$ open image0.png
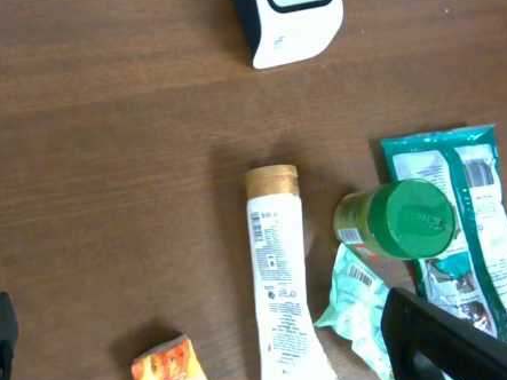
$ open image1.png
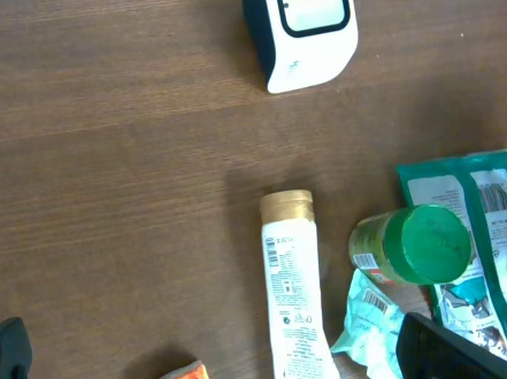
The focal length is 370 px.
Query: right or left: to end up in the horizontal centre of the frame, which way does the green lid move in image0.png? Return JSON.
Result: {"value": "left"}
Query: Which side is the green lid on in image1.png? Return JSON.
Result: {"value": "right"}
